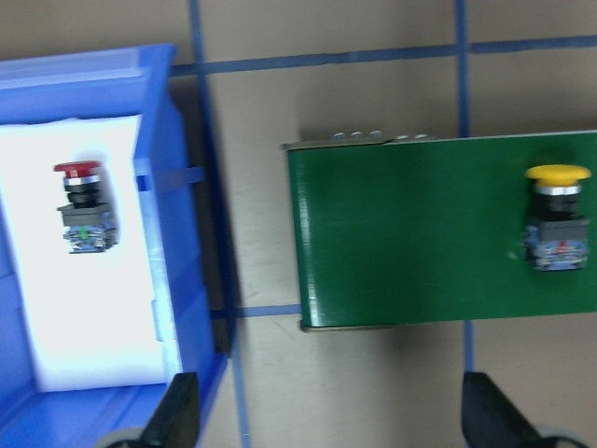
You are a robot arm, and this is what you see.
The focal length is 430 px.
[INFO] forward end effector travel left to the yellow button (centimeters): 17
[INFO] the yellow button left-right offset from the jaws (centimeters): 17 right
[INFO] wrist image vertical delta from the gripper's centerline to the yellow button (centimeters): 8 up
